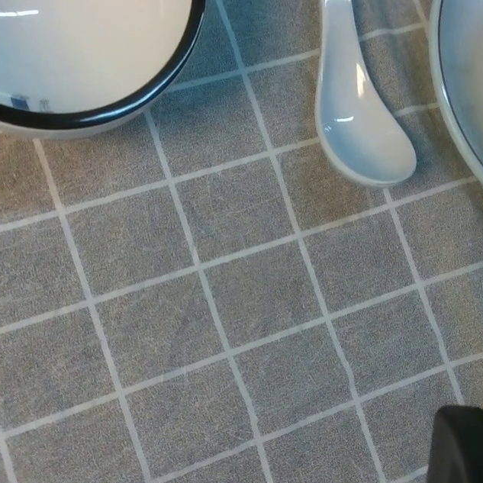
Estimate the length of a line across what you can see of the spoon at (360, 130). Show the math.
Real size ≈ 7.5 cm
Edge pixels: (322, 39), (383, 185)
Size in pixels = √((383 - 322)² + (185 - 39)²) = 158 px
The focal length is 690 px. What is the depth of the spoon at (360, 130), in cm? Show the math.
Depth = focal length × real size / size in pixels = 690 × 7.5 / 158 = 32.8 cm
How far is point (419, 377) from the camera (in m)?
0.318
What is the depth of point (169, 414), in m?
0.288
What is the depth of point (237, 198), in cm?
30.7
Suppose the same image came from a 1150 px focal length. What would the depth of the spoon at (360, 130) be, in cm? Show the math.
Depth = focal length × real size / size in pixels = 1150 × 7.5 / 158 = 54.6 cm
